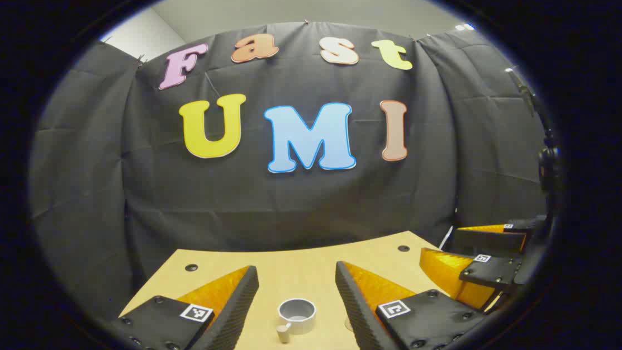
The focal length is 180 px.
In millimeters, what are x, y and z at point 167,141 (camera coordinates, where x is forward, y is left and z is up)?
(604, 642, 187)

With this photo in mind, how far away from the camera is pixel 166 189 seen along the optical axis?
2.077ft

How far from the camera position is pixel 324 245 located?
2.567 ft

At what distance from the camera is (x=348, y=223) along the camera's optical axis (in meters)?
0.782

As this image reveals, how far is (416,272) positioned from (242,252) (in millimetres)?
747

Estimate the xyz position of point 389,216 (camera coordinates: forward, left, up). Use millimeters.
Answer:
(806, -396, -224)

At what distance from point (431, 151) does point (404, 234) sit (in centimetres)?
51.2

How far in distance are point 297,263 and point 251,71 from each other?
91.7 centimetres

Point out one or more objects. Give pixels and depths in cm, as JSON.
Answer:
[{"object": "grey cup", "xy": [297, 316], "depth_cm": 33.3}, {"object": "wooden table", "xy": [294, 259], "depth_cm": 65.9}]

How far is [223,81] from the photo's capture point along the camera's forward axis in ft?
1.943

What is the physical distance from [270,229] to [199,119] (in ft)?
2.059

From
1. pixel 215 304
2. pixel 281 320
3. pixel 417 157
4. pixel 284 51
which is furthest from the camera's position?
pixel 417 157

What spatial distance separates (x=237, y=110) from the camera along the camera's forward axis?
0.633 m

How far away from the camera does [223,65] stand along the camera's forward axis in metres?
0.576

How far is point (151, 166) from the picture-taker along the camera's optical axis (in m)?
0.603

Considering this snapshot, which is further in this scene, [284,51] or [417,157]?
[417,157]

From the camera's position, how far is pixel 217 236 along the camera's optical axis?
705 millimetres

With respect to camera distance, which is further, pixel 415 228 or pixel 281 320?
pixel 415 228
